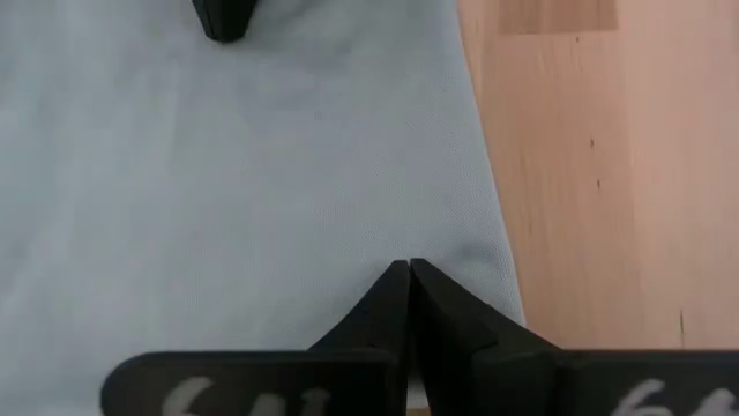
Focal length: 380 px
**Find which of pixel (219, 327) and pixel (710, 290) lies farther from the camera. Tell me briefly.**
Out of pixel (219, 327) and pixel (710, 290), the one further from the camera is pixel (219, 327).

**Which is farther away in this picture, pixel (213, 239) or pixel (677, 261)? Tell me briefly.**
Of pixel (213, 239) and pixel (677, 261), the more remote from the camera is pixel (213, 239).

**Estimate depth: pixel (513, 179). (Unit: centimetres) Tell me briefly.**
Pixel (513, 179) lies at roughly 11.0 centimeters from the camera.

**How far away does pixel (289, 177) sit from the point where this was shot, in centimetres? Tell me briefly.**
The depth of pixel (289, 177) is 12.6 centimeters.

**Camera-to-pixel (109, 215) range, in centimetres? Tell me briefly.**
Pixel (109, 215) lies at roughly 13.1 centimeters from the camera.

